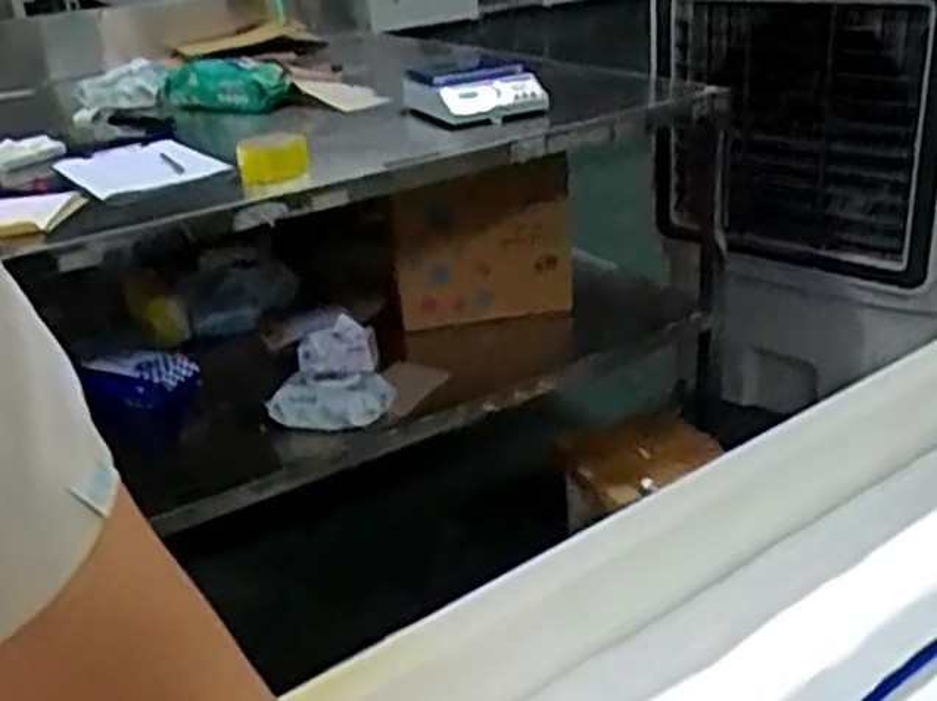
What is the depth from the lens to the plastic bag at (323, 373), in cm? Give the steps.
Edges: (266, 402), (393, 401)
True size across the view ≈ 22.8 cm
Size in the image = √((393 - 266)² + (402 - 401)²) = 127 px
Focal length ≈ 970 px
Distance from the camera = focal length · true size / size in the image = 970 · 22.8 / 127 = 174.1 cm
